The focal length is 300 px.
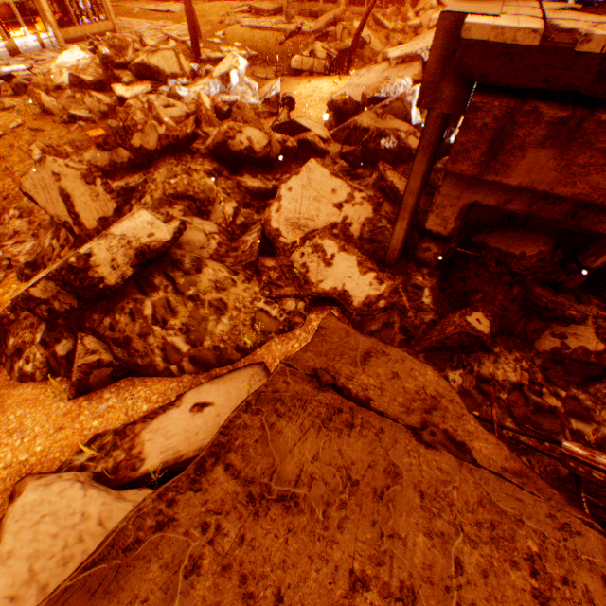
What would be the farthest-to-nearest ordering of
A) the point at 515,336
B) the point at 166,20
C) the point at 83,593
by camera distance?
the point at 166,20
the point at 515,336
the point at 83,593

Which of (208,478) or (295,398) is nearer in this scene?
(208,478)

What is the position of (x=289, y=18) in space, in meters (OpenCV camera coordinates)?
(-1.01, -21.03, 22.39)

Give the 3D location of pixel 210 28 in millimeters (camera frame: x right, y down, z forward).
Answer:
(-7670, -22773, 25172)

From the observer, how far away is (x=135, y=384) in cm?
364

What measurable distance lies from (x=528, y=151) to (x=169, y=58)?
42.2 feet

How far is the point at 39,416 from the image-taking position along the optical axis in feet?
10.8

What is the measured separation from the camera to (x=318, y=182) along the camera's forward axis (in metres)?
5.32

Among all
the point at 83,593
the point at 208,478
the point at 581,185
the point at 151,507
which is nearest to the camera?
the point at 83,593

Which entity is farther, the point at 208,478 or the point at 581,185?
the point at 581,185

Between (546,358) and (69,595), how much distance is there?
4.66m

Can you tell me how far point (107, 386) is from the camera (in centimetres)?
359

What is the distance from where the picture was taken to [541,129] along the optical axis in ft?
7.94

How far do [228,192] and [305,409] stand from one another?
5.05m

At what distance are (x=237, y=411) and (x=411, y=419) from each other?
1323 mm

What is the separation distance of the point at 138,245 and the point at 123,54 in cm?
1500

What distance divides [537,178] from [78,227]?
19.9ft

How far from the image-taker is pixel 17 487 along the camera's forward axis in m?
2.69

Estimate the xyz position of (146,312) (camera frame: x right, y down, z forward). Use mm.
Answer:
(-1893, 120, 3660)

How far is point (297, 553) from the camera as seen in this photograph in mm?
1482

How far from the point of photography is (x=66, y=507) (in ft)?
7.44

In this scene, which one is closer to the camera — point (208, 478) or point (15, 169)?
point (208, 478)

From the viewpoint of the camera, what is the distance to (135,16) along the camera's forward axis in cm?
2727
